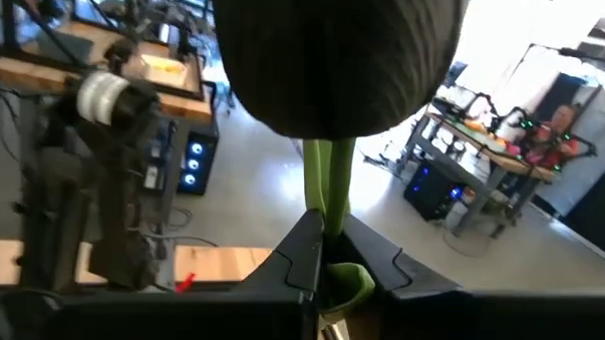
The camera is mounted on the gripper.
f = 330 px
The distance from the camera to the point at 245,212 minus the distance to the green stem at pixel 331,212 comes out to 2.28 m.
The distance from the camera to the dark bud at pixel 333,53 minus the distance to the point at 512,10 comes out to -3.97 m.
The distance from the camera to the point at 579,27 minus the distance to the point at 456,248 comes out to 0.83 m.
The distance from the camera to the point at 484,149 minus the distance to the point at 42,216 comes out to 2.65 m.
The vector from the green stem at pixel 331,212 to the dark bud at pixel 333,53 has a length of 0.04 m.
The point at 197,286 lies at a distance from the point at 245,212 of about 1.76 m.
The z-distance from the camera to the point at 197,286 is 0.62 m.
